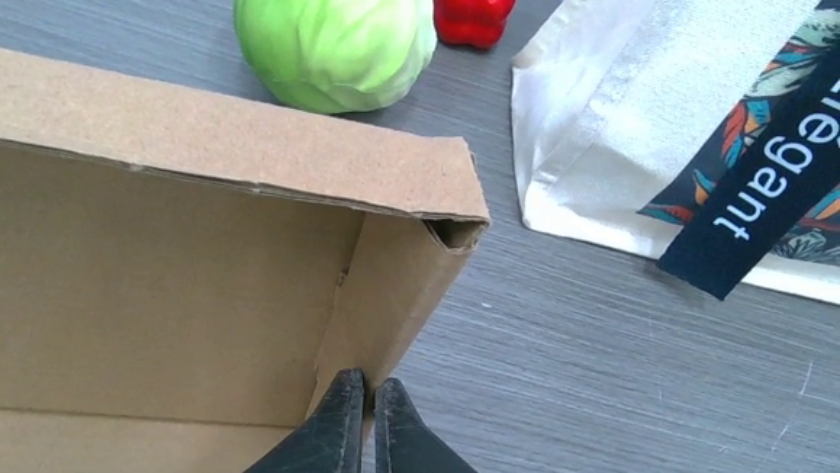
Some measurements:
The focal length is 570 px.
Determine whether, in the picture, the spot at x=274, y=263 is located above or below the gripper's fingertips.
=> Above.
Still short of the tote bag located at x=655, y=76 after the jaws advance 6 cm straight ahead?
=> Yes.
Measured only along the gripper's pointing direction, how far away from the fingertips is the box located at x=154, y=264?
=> Roughly 2.0 cm.
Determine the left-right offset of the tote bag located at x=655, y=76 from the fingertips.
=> 11.7 cm to the right.
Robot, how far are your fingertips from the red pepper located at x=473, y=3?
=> Roughly 29.8 cm.
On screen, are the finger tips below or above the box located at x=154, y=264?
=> Below.
